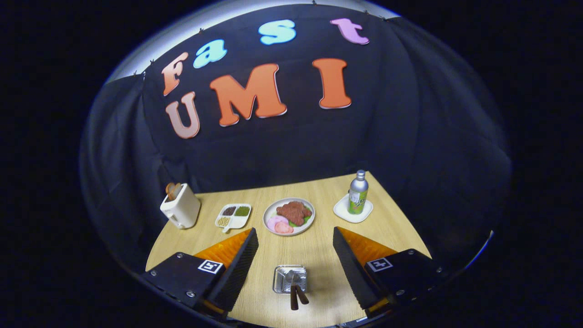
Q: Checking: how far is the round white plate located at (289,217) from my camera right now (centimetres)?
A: 53.7 cm.
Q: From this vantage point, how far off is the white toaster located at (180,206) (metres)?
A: 0.492 m.
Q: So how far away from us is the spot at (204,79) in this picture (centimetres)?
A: 52.5 cm.
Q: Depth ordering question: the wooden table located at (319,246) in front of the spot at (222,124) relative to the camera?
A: Yes.
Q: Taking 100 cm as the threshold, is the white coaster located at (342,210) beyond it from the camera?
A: No.
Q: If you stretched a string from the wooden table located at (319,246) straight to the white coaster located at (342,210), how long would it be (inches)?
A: 7.5 in.
